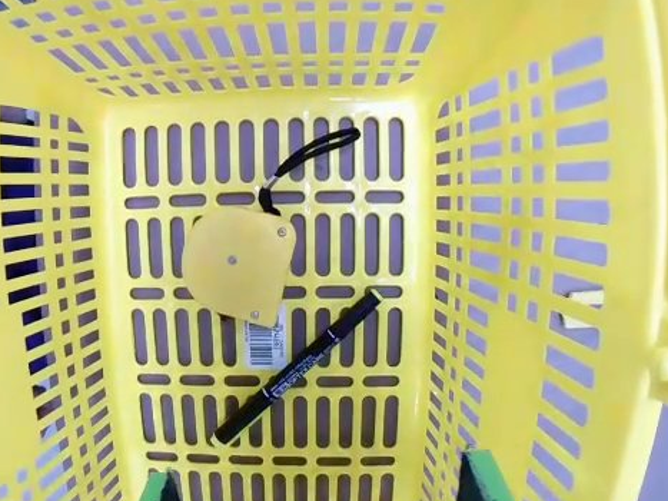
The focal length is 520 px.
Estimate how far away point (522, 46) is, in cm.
15.3
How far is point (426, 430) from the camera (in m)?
0.298
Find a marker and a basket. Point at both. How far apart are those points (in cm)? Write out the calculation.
Marker: at (252, 408), depth ~ 30.3 cm
Basket: at (39, 129), depth ~ 22.2 cm
Difference in the image plane ~ 17.6 cm
Depth difference = 30.3 - 22.2 = 8.1 cm
Distance = sqrt(difference in the image plane**2 + depth difference**2) = sqrt(17.6**2 + 8.1**2) = 19.4 cm
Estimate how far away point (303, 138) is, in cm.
27.5
